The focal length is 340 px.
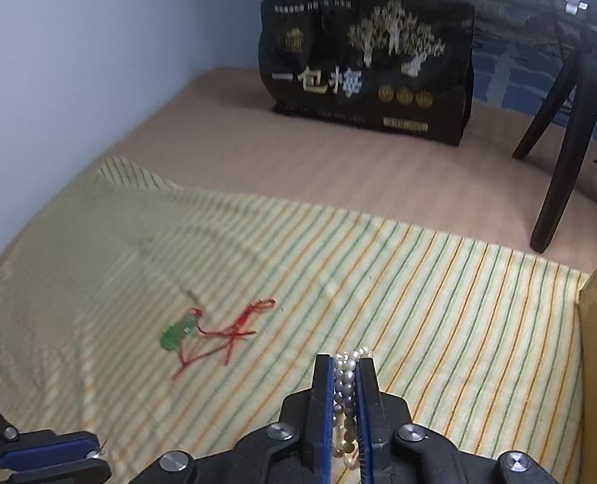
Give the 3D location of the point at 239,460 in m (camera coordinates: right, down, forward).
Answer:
(-0.015, 0.049, 0.065)

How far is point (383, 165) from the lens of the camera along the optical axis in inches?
11.92

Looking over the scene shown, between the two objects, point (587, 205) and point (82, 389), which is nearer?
point (82, 389)

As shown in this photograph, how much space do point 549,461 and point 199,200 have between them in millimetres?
322

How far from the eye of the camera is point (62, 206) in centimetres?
35.5

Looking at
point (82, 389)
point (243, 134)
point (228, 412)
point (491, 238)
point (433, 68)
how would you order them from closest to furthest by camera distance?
point (228, 412) < point (82, 389) < point (491, 238) < point (433, 68) < point (243, 134)

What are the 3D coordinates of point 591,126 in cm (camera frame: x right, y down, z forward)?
(19.9, -8.9, 16.4)

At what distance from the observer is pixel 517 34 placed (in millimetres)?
676

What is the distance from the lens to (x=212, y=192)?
0.994ft

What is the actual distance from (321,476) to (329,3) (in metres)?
0.376

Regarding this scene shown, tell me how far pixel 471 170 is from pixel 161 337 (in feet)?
0.961

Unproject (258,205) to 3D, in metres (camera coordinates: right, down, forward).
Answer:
(-0.033, -0.030, 0.280)

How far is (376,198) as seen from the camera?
0.271m

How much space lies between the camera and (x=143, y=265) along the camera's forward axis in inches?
10.22

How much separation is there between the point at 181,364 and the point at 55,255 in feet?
0.723

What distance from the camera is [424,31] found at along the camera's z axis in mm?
260

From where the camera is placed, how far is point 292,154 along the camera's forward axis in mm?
337

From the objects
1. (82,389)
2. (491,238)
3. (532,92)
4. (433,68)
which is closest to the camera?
(82,389)

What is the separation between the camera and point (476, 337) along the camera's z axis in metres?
0.171

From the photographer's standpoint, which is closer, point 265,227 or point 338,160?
point 265,227

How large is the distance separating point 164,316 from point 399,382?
0.160 metres

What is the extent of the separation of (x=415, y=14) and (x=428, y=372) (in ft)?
0.981

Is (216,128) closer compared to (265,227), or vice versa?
(265,227)
